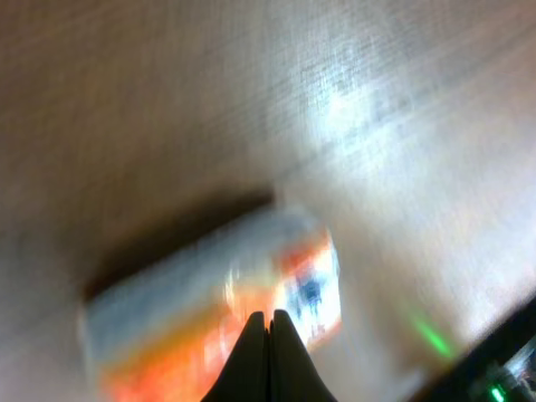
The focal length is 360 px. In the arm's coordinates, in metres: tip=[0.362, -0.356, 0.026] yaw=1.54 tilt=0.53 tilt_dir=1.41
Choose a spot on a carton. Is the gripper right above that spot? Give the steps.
Carton: at (216, 313)
Spot straight below the gripper: (249, 303)
Error right in the picture ≈ -0.010 m
Error up in the picture ≈ 0.001 m
Picture right, in the arm's axes = (cos(yaw), sin(yaw)) = (cos(1.54), sin(1.54)) = (0.031, 1.000)
Picture up, in the arm's axes = (-sin(yaw), cos(yaw)) = (-1.000, 0.031)
Move = error right · picture right + error up · picture up = -0.010 · (0.031, 1.000) + 0.001 · (-1.000, 0.031) = (-0.001, -0.010) m
New position = tip + move = (0.362, -0.356) + (-0.001, -0.010) = (0.361, -0.366) m
Distance to move = √((-0.001)² + (-0.010)²) = 0.010 m
Lined up (within 0.02 m)? 0.010 < 0.02, so yes
